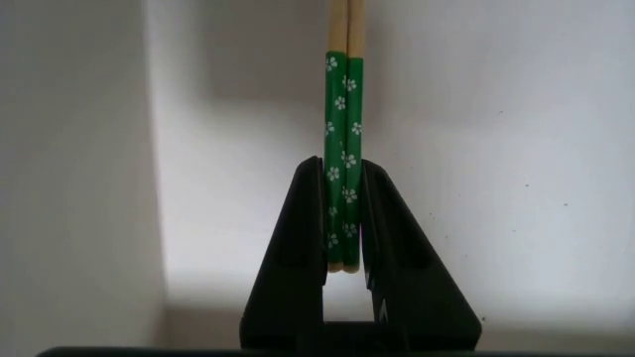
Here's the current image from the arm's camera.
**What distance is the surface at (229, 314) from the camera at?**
8 inches

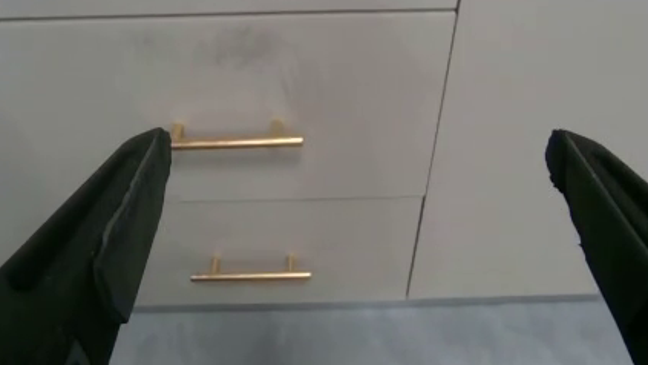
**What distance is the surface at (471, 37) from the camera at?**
16 inches

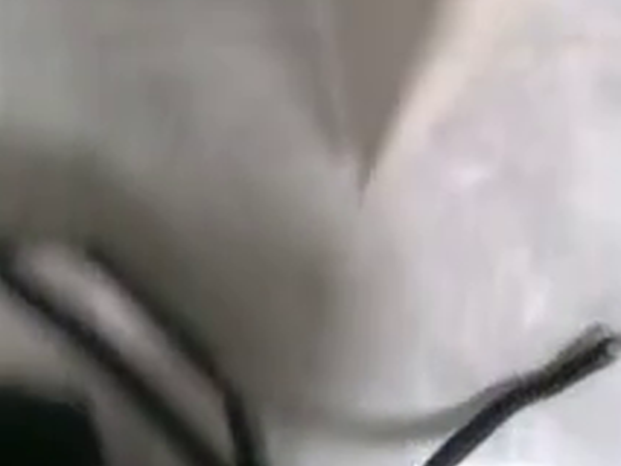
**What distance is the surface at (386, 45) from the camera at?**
33 inches

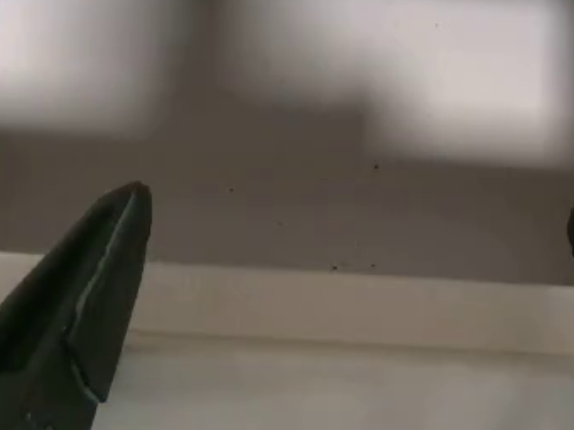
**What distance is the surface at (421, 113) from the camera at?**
12 inches

